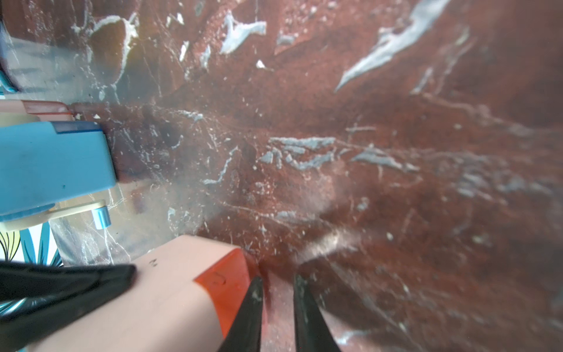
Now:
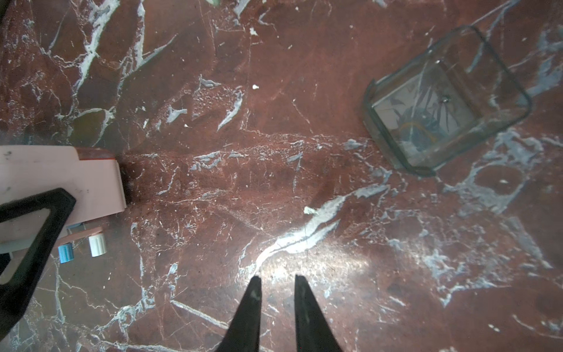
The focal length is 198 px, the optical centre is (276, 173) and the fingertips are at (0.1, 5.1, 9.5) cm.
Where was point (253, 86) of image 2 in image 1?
out of view
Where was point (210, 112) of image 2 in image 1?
[327, 35]
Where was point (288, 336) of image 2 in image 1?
out of view
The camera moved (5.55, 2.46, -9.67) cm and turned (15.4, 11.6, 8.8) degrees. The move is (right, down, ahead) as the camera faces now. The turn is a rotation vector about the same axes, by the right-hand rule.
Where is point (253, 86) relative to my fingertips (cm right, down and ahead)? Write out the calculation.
Same point in image 1: out of view, so can't triangulate
Depth ≈ 16.1 cm
Right of the camera ≈ -1.9 cm
Down from the camera ≈ -6.6 cm
From the fingertips = (right, down, depth) − fingertips = (-1.9, -6.6, 16.1) − (0.1, 5.1, 9.5) = (-2.0, -11.7, 6.6) cm
If I closed now, would that point be between the fingertips? no
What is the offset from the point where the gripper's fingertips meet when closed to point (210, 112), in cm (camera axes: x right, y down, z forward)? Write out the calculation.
Same point in image 1: (327, 35)
Lens distortion: small
Without the rotation = (327, 35) rotated by (-15.4, -11.6, -8.8) degrees = (267, 102)
Shift in x = 267 − 210 = 57 px
Pixels from centre = 267 − 276 = -9 px
Depth = (focal length × move right − pixels from centre × move ahead) ÷ shift = (198 × 5.55 − (-9) × (-9.67)) ÷ 57 = (1098.9 − 87.03) ÷ 57 = 1011.87 ÷ 57 = 17.8 cm
Right of the camera ≈ -5.9 cm
Down from the camera ≈ -5.0 cm
From the fingertips = (right, down, depth) − fingertips = (-5.9, -5.0, 17.8) − (0.1, 5.1, 9.5) = (-6.0, -10.1, 8.3) cm
If I closed now, would that point be between the fingertips? no
